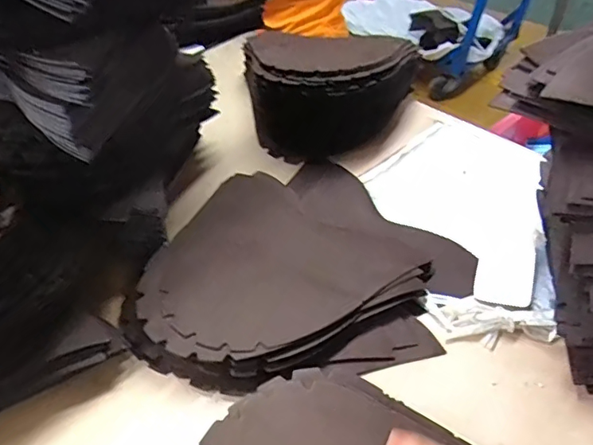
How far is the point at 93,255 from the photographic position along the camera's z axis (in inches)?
19.07

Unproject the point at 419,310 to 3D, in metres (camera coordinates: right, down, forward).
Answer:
(0.122, 0.087, 0.509)

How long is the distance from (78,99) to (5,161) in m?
0.098

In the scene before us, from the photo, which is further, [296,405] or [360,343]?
[360,343]

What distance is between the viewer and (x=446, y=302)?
0.506 meters

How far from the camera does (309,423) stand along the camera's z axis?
1.230 feet

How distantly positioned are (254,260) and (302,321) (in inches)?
3.88

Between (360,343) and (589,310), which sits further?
(360,343)

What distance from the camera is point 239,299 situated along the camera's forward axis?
19.16 inches

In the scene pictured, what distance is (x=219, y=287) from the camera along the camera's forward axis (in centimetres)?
49.2

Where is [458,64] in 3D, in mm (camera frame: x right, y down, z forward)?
(704, -687, 2240)

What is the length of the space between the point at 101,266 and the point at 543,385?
420 mm

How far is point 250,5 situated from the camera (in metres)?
0.907

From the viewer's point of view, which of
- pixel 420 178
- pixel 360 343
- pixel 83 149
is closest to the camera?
pixel 83 149

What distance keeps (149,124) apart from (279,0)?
0.698 meters

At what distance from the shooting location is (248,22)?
0.928m

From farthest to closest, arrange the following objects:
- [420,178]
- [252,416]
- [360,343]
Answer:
1. [420,178]
2. [360,343]
3. [252,416]

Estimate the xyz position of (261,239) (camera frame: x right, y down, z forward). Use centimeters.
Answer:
(-3.8, 1.8, 55.8)

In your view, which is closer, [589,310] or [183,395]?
[589,310]

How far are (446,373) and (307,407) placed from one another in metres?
0.150

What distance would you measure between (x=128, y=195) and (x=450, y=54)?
1931mm

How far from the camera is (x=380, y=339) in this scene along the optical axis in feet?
1.595

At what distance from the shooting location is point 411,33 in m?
2.290
